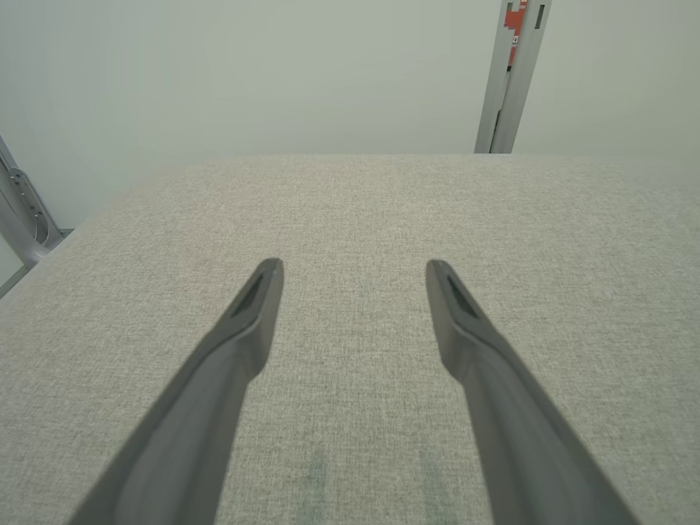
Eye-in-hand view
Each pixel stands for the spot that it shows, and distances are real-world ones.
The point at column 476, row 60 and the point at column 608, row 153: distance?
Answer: 341 mm
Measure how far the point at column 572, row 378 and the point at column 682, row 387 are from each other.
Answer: 56 mm
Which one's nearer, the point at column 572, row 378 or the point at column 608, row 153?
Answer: the point at column 572, row 378
